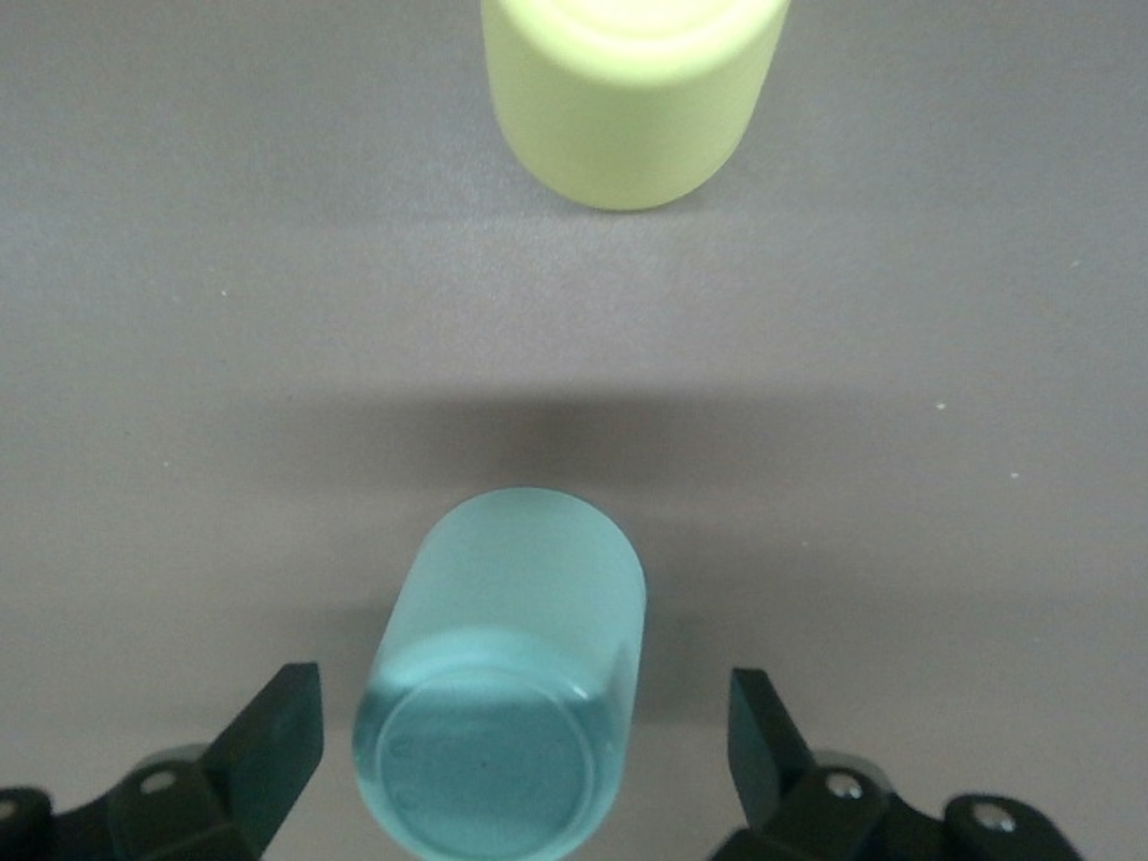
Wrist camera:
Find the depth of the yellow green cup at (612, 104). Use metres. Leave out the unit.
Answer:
0.131
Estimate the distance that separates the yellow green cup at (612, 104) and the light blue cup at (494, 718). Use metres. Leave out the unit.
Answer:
0.120
